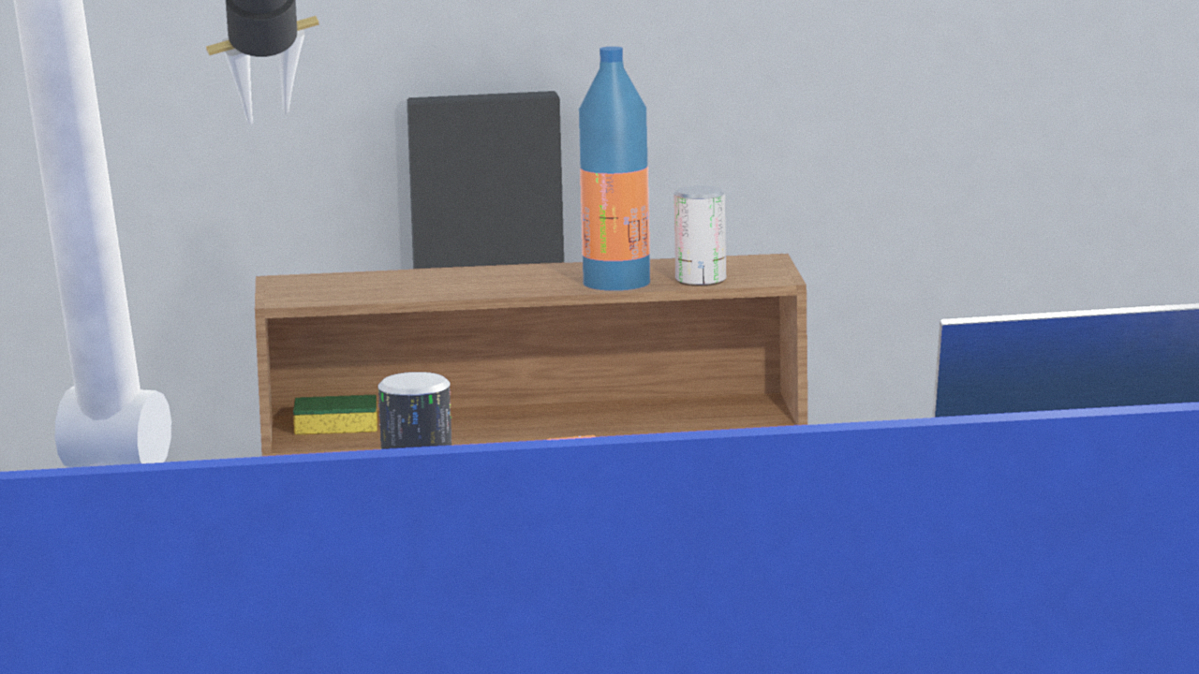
(1) The surface at [1117, 388] is how far from the camera (feet)?
Solution: 10.6 ft
(2) How far away does the surface at [561, 428] sit from the point where this was shot (feet)?
Solution: 15.9 ft
(3) Is the surface at [991, 293] further back in the scene than the surface at [943, 356]? Return a boolean.
Solution: true
(4) What is the distance between the camera and the surface at [83, 433] (feet)?
Solution: 10.8 ft
(5) Is the gap between the camera and the surface at [1141, 356] smaller than 20 ft? Return a boolean.
Solution: true
